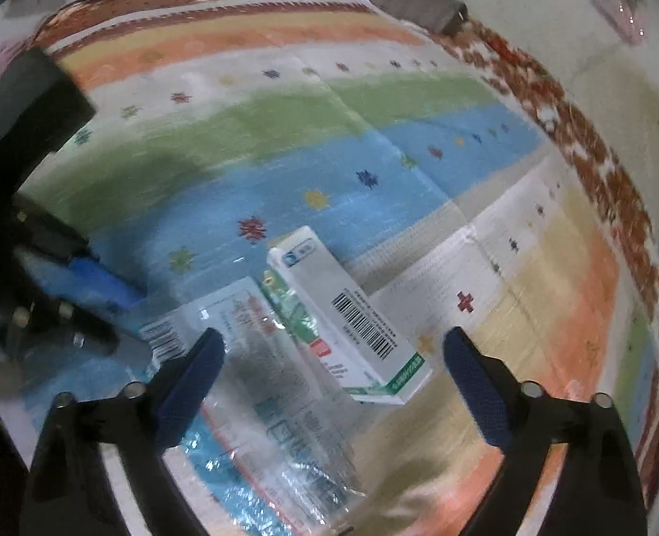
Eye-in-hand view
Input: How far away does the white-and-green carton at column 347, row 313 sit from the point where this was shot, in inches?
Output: The white-and-green carton at column 347, row 313 sits about 5.2 in away.
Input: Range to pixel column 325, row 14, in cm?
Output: 45.3 cm or so.
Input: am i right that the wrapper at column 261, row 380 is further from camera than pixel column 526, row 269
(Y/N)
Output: N
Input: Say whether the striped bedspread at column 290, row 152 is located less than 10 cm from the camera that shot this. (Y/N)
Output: N
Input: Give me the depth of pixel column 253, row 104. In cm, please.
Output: Its depth is about 26.8 cm.
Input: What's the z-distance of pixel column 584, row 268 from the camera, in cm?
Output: Around 31.4 cm.
